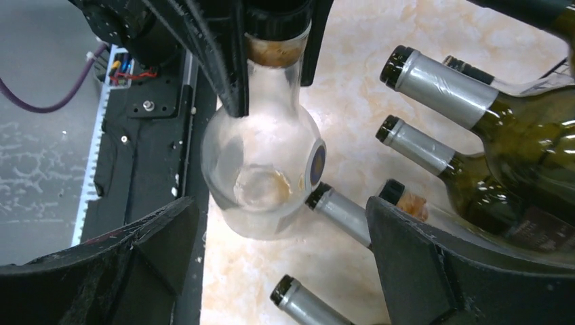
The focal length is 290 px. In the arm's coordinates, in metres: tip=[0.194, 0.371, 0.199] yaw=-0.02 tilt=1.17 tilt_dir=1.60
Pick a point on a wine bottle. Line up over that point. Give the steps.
Wine bottle: pixel (523, 125)
Spot straight below the gripper: (300, 232)
Error right in the picture ≈ 0.141 m
Error up in the picture ≈ 0.048 m
Picture right, in the arm's axes = (cos(yaw), sin(yaw)) = (cos(-0.02), sin(-0.02)) = (1.000, -0.020)
Picture up, in the arm's axes = (-sin(yaw), cos(yaw)) = (0.020, 1.000)
Move = error right · picture right + error up · picture up = 0.141 · (1.000, -0.020) + 0.048 · (0.020, 1.000) = (0.142, 0.045) m
New position = tip + move = (0.194, 0.371) + (0.142, 0.045) = (0.336, 0.416) m
Distance to move = √(0.142² + 0.045²) = 0.149 m
Lined up before the move (within 0.02 m)? 0.149 ≥ 0.02, so no
